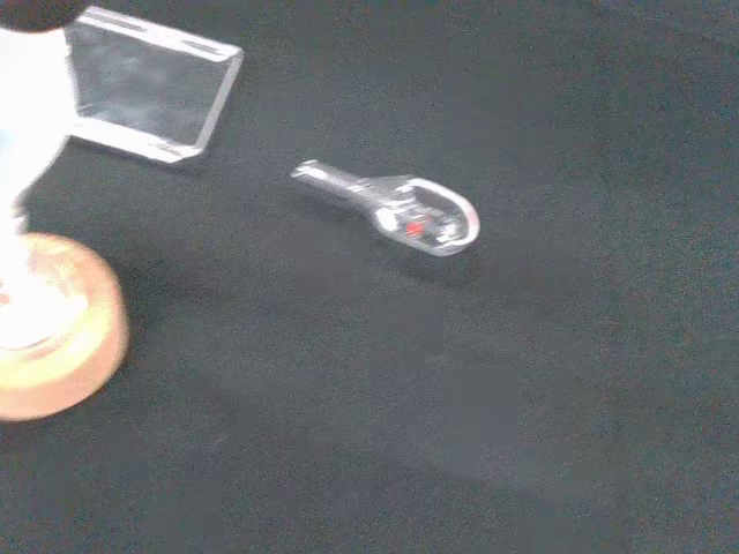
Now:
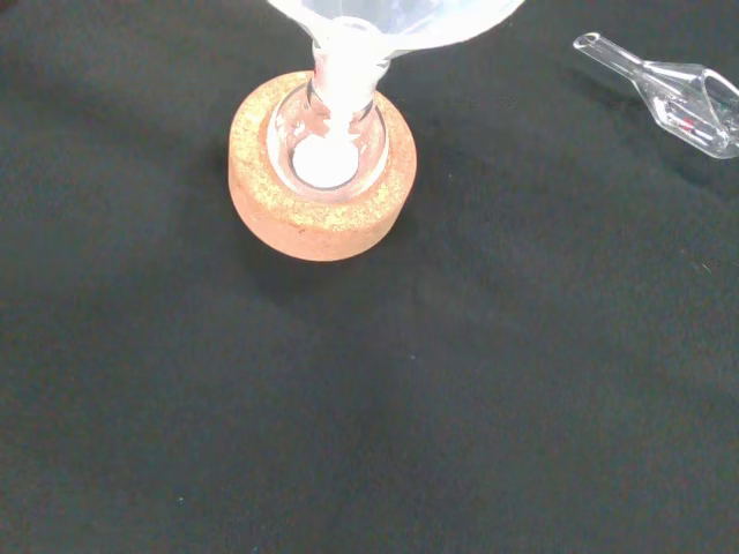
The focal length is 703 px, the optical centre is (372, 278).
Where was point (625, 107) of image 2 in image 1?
[354, 222]
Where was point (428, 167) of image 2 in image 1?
[154, 306]
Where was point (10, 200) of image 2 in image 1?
out of view
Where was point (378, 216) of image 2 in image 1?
[72, 365]
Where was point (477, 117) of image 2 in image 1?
[205, 250]
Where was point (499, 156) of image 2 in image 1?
[228, 284]
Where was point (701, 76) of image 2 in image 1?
[411, 186]
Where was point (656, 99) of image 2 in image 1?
[378, 212]
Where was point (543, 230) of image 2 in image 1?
[274, 347]
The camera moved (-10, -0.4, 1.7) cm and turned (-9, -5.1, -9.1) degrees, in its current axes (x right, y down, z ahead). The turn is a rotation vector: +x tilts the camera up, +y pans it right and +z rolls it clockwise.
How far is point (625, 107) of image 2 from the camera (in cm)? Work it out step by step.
Same point in image 1: (354, 222)
Lens distortion: small
Without the rotation = (354, 222) rotated by (9, 5.1, 9.1) degrees = (435, 111)
Shift in x = 435 - 625 = -190 px
Pixels from centre = 435 - 372 = 63 px
Depth = (focal length × move right - pixels from centre × move ahead) / shift = (703 × (-10) - 63 × 1.7) / (-190) = (-7030 - 107.1) / (-190) = -7137.1 / (-190) = 37.6 cm
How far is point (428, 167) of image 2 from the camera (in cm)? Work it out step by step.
Same point in image 1: (154, 306)
Lens distortion: small
Without the rotation = (154, 306) rotated by (9, 5.1, 9.1) degrees = (226, 167)
Shift in x = 226 - 428 = -202 px
Pixels from centre = 226 - 372 = -146 px
Depth = (focal length × move right - pixels from centre × move ahead) / shift = (703 × (-10) - (-146) × 1.7) / (-202) = (-7030 - (-248.2)) / (-202) = -6781.8 / (-202) = 33.6 cm
